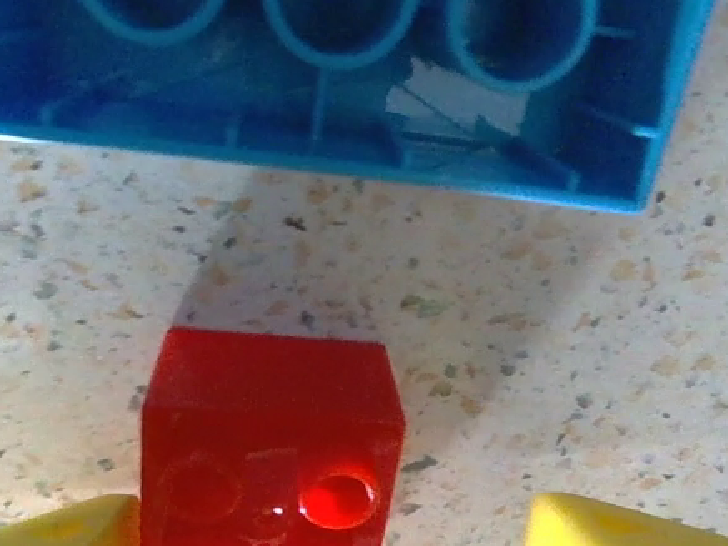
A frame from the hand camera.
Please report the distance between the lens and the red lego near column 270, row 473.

77 millimeters.

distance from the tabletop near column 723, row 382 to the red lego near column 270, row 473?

73 millimeters.

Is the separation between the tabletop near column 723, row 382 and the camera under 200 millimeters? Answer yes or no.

Yes.

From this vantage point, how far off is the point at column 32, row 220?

82 millimeters.

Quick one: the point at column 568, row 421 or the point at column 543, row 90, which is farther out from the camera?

The point at column 568, row 421.

